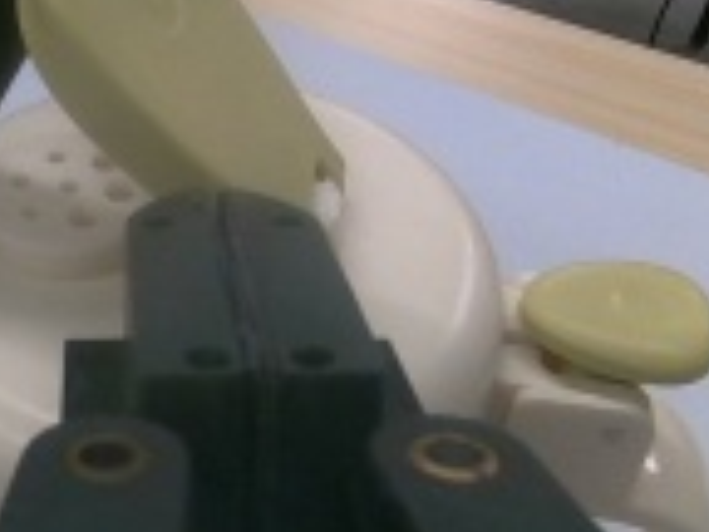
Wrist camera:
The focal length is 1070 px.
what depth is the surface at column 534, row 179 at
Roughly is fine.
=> 34 cm
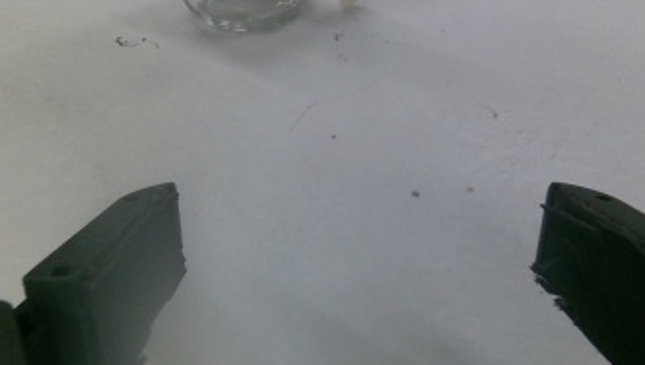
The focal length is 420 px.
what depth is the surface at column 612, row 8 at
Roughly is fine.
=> 26 cm
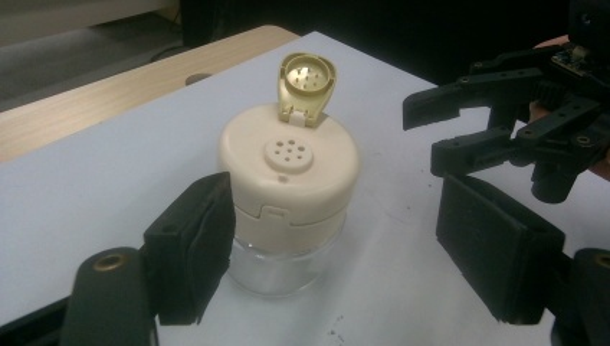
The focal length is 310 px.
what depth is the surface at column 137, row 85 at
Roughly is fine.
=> 40 cm
